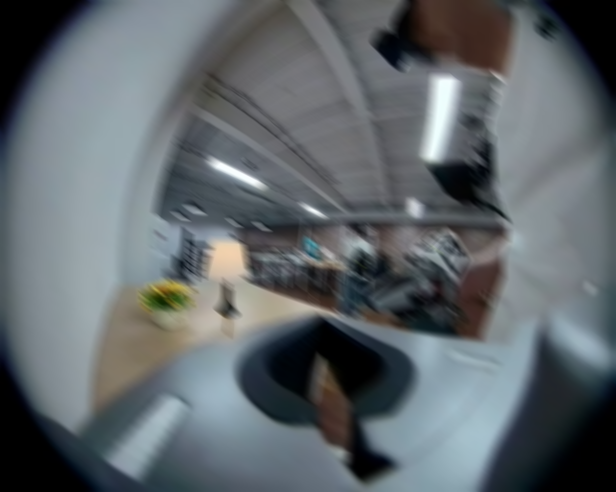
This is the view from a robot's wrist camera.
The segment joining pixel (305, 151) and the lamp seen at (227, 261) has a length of 8.9 ft.
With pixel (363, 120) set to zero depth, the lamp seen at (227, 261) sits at -2.5 ft.
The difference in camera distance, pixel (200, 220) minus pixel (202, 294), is 12.4 ft.
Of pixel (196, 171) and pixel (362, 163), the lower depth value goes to pixel (362, 163).
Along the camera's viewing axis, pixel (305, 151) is 8.3 ft out.
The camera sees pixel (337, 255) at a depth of 16.3 ft.
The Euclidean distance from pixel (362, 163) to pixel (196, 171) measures 14.5 ft.
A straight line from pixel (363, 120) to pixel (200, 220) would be 18.6 ft long.
